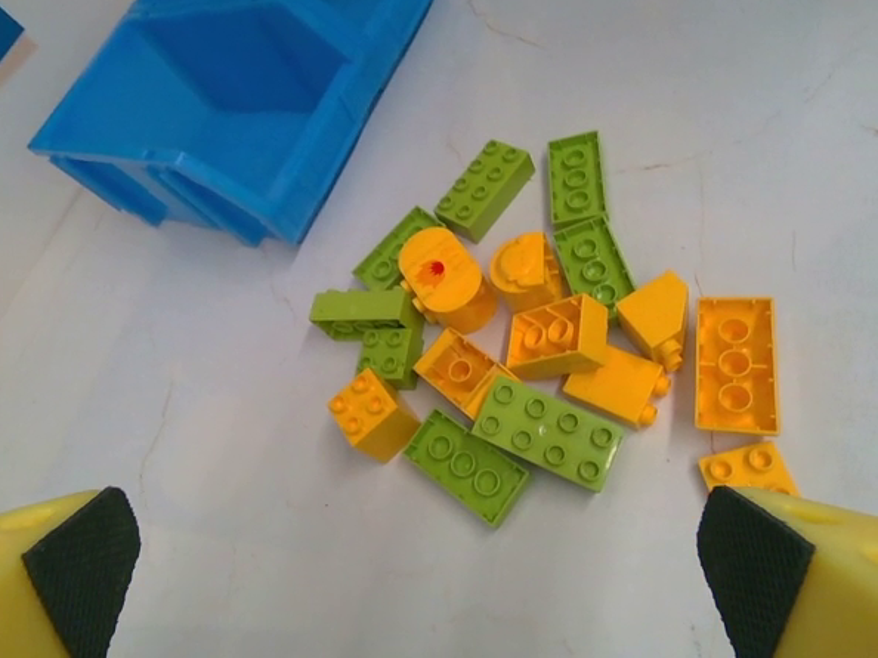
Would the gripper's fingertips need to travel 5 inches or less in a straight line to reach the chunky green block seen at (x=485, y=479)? nope
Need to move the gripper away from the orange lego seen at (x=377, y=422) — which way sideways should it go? right
